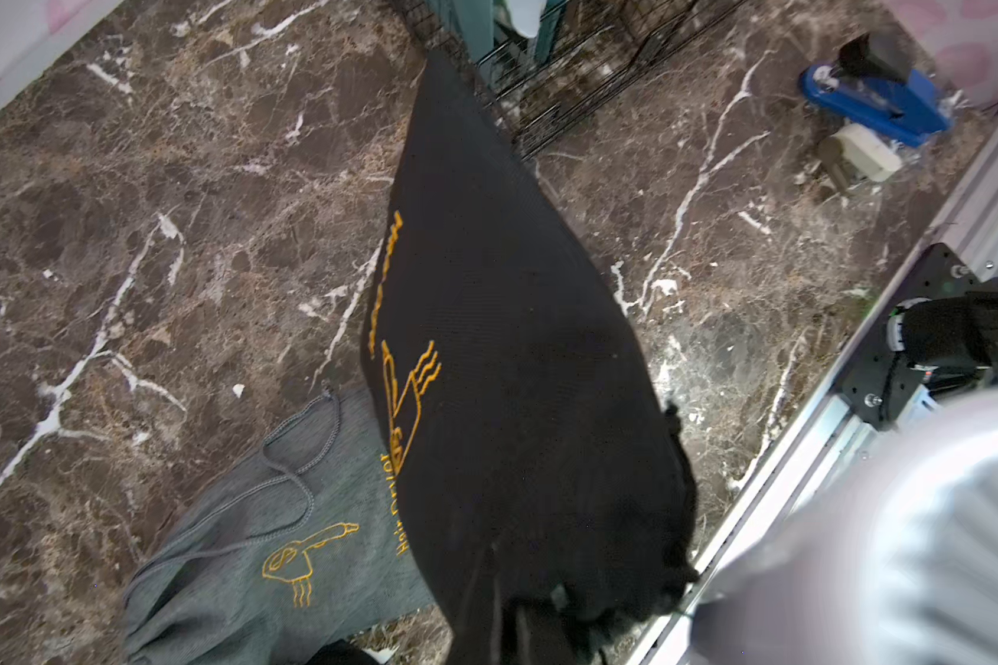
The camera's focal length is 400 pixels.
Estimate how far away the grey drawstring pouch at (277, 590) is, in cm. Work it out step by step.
Physical size ≈ 14.8 cm
Edges: (222, 477), (310, 656)
Size in pixels = sqrt((310 - 222)^2 + (656 - 477)^2) = 199 px
Distance from the camera = focal length * physical size / size in pixels = 400 * 14.8 / 199 = 29.7 cm
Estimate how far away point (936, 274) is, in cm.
42.8
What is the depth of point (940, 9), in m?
0.469
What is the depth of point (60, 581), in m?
0.315
